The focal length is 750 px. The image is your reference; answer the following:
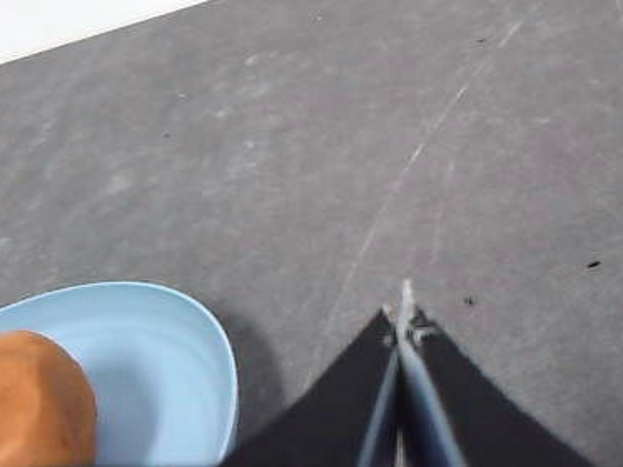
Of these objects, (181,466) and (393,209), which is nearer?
(181,466)

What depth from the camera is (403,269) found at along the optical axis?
1.115 ft

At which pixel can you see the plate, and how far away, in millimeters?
(172, 367), 330 millimeters

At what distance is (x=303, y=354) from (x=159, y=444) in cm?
6.4

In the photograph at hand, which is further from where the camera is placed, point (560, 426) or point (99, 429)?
point (99, 429)

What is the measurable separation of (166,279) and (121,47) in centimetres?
39.8

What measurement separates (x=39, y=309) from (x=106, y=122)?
0.251 metres

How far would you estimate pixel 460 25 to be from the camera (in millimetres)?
528

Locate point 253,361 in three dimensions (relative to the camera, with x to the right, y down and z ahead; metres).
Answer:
(-0.024, 0.054, 0.328)

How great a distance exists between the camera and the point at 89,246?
1.468 ft

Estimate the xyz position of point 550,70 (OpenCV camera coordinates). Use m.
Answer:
(0.143, -0.098, 0.434)

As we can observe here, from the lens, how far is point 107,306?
1.186 feet

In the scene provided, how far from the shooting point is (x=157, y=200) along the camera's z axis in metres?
0.463

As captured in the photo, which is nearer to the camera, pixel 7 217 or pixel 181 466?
pixel 181 466

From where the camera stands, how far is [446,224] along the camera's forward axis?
0.354m

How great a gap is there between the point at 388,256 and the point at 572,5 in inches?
10.39

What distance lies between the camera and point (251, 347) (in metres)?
0.335

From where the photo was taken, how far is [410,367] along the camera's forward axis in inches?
4.27
